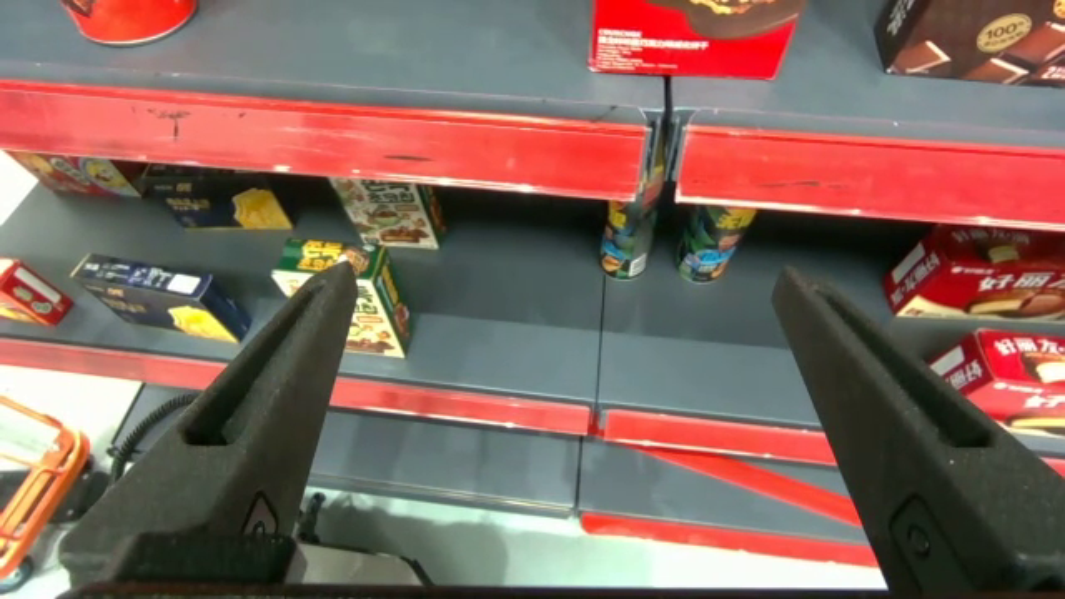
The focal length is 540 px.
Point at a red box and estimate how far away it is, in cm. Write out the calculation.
Position in the image: (719, 39)
Edges: (593, 39), (789, 39)
Span in the image = 789 - 593 = 196 px
Real span ≈ 10.4 cm
Depth = focal length × real span / span in the image = 540 × 10.4 / 196 = 28.7 cm
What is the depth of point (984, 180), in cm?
30.3
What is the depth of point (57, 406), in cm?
112.6
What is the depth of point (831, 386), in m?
0.10
